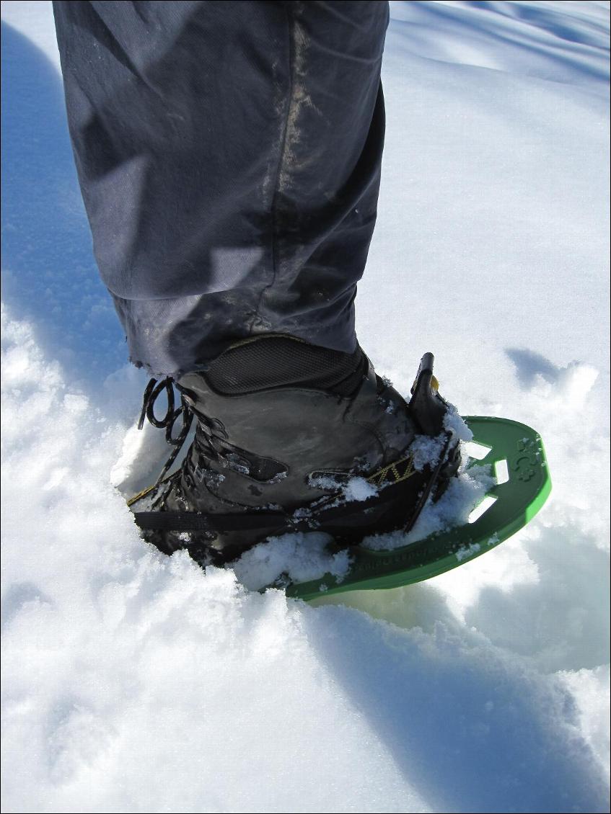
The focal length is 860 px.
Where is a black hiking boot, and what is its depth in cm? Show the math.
Position in the image: (296, 449)
Edge pixels: (132, 501), (445, 427)
Apparent size = sqrt((445 - 132)^2 + (501 - 427)^2) = 322 px
Physical size ≈ 23.5 cm
Distance from the camera = focal length * physical size / apparent size = 860 * 23.5 / 322 = 62.8 cm
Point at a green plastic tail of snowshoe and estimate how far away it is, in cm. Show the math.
Position in the image: (459, 538)
Edge pixels: (306, 599), (542, 455)
Apparent size = sqrt((542 - 306)^2 + (599 - 455)^2) = 276 px
Physical size ≈ 20.2 cm
Distance from the camera = focal length * physical size / apparent size = 860 * 20.2 / 276 = 62.9 cm
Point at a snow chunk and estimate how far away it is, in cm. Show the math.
Position in the image: (290, 561)
Edge pixels: (231, 568), (348, 553)
Apparent size = sqrt((348 - 231)^2 + (568 - 553)^2) = 118 px
Physical size ≈ 8.8 cm
Distance from the camera = focal length * physical size / apparent size = 860 * 8.8 / 118 = 64.1 cm
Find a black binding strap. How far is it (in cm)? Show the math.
Position in the image: (208, 521)
Edge pixels: (135, 519), (290, 521)
Apparent size = sqrt((290 - 135)^2 + (521 - 519)^2) = 155 px
Physical size ≈ 11.6 cm
Distance from the camera = focal length * physical size / apparent size = 860 * 11.6 / 155 = 64.4 cm
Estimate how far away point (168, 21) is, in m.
0.416
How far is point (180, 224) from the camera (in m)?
0.471
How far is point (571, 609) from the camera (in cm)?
64.9
